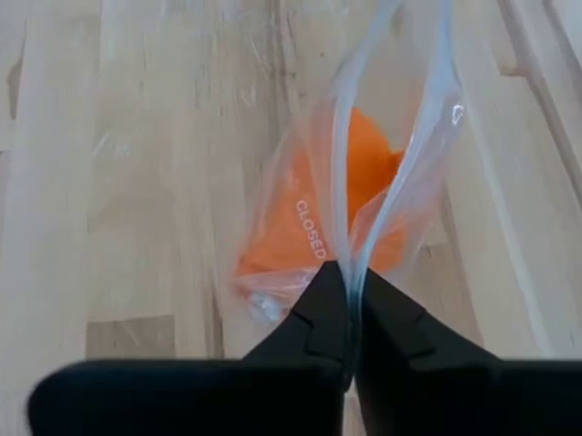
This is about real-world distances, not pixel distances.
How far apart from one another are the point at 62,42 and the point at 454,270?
30.0cm

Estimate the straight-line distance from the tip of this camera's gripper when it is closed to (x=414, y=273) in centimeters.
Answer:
15.6

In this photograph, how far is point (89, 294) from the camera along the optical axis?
0.217 meters

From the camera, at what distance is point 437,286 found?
249 mm

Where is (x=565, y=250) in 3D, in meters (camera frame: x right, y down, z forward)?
(0.198, 0.023, 0.273)

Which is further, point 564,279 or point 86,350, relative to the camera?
point 564,279

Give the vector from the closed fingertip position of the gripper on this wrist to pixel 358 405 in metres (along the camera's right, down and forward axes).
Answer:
(0.022, 0.086, 0.109)

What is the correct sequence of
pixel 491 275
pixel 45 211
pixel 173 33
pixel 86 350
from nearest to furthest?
pixel 86 350 < pixel 45 211 < pixel 491 275 < pixel 173 33

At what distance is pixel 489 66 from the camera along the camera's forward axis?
321mm

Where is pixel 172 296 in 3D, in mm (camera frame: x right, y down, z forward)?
(-66, 44, 224)

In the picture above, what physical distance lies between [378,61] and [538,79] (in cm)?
14.6

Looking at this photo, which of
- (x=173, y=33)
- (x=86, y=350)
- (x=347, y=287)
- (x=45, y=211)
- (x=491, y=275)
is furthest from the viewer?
(x=173, y=33)

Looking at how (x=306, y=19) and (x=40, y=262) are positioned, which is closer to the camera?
(x=40, y=262)

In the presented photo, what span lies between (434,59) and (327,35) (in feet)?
0.290

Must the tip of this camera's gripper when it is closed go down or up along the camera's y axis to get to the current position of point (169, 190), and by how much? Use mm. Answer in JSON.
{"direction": "up", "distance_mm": 35}

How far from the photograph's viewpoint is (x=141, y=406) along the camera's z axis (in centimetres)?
3.6

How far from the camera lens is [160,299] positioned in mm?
222

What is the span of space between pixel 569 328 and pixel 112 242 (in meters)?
0.295

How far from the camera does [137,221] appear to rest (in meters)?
0.235

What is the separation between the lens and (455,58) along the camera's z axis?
0.318m

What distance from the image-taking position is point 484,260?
26.0 centimetres

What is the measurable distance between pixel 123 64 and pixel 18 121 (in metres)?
0.073

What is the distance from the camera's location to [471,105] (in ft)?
0.998

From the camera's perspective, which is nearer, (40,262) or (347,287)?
(347,287)

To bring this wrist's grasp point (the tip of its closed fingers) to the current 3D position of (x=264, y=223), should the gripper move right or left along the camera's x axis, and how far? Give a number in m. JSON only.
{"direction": "left", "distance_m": 0.031}

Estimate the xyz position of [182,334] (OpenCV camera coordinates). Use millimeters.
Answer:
(-59, 64, 218)
